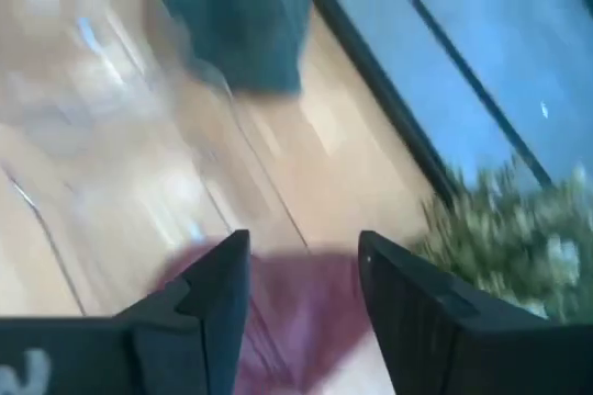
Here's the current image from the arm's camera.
If one sentence says the plant near x=527, y=243 is not left of centre and another says the plant near x=527, y=243 is not right of centre, which sentence is wrong, the first or the second?
Answer: The second.
Should a rope on the plant near x=527, y=243 be pulled leftwards to centre it in the frame?
Answer: Yes.
